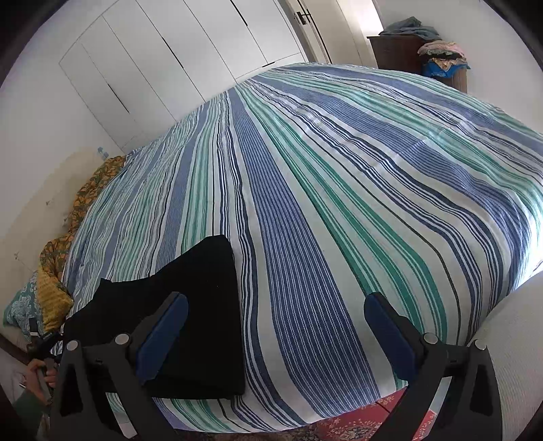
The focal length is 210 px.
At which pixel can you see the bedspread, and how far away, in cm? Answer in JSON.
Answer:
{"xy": [339, 187], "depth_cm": 22.9}

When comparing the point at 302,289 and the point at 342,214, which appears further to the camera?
the point at 342,214

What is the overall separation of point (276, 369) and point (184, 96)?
93.47 inches

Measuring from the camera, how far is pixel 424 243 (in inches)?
5.44

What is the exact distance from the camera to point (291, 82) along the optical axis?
0.66 m

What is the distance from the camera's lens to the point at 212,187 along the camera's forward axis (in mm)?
376

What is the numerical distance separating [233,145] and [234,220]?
25.7cm

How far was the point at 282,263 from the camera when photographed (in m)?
0.20

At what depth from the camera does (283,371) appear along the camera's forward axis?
12.7 cm

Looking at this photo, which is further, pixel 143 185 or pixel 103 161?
pixel 103 161

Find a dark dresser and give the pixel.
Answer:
(403, 51)

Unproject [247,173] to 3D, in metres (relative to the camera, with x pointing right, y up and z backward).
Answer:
(-0.045, 0.105, -0.346)

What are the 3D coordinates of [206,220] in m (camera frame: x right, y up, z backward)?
(-0.105, 0.021, -0.314)

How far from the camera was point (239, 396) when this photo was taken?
0.13m

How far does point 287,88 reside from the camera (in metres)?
0.61

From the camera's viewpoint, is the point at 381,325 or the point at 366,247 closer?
the point at 381,325

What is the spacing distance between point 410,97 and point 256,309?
1.474 ft

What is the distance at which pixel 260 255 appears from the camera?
216mm

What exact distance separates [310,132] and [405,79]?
32.4 cm
